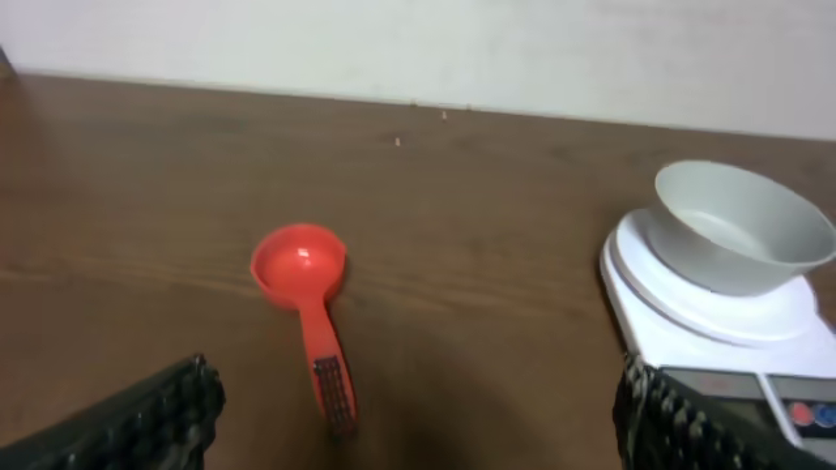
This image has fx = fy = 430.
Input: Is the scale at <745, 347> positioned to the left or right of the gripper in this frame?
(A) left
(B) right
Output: (B) right
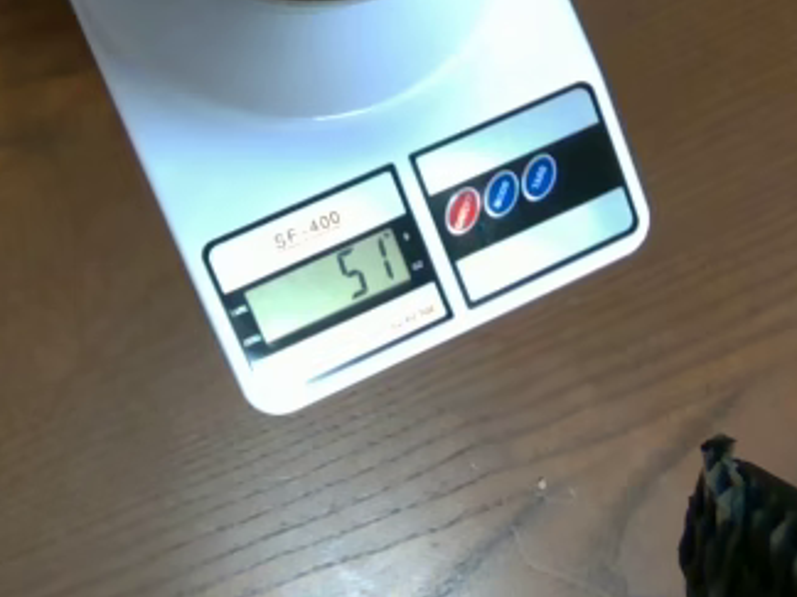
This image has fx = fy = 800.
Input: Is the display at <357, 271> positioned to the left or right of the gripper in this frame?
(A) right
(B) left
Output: (A) right
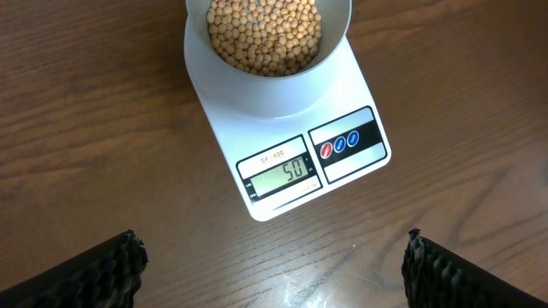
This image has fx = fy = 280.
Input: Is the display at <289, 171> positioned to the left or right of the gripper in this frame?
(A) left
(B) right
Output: (B) right
